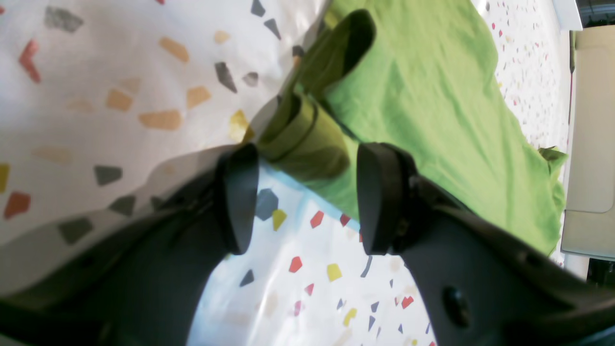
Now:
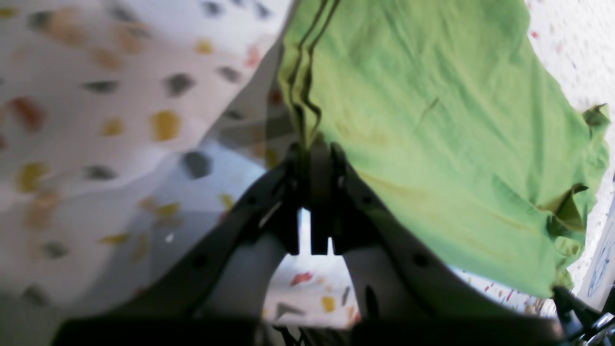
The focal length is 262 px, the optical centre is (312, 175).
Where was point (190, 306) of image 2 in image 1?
on the gripper
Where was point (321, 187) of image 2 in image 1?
moved
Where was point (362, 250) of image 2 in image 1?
on the gripper
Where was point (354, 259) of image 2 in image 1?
on the gripper
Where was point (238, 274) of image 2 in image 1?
on the gripper
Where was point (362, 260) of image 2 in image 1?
on the gripper
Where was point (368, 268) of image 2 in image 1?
on the gripper
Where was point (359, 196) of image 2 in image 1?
on the gripper
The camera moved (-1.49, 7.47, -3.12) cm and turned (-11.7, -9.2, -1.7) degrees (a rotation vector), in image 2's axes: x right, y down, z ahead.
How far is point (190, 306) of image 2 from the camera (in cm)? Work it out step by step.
Match in image 1: it moves with the camera, so can't triangulate
Estimated depth ~ 5.3 cm
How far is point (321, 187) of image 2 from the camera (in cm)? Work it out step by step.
Match in image 1: it moved, so can't triangulate
Estimated depth ~ 9.9 cm
